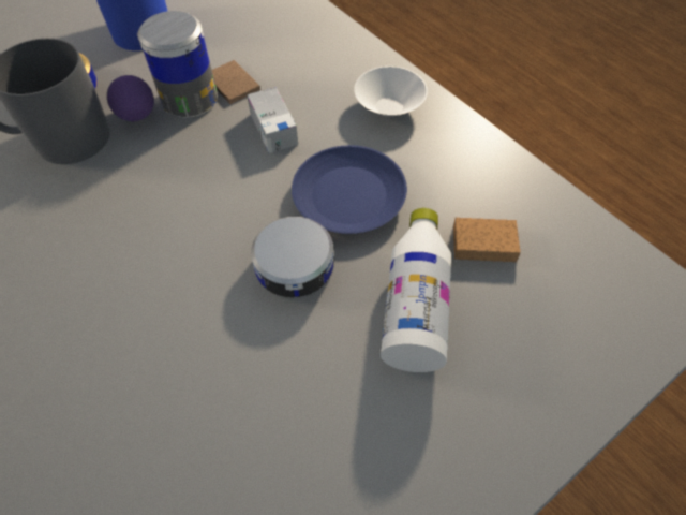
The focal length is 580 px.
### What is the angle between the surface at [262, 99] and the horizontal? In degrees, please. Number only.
0

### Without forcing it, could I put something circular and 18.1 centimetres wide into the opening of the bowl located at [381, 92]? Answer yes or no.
No

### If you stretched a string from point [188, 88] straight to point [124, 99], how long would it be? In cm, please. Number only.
7.7

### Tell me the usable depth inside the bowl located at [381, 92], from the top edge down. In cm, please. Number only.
2.8

